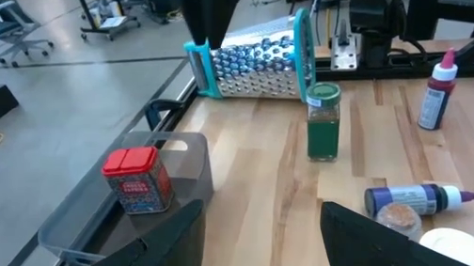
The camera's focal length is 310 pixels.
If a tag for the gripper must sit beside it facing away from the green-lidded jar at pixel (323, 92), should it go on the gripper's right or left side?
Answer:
left
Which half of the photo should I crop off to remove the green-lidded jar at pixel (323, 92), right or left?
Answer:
right
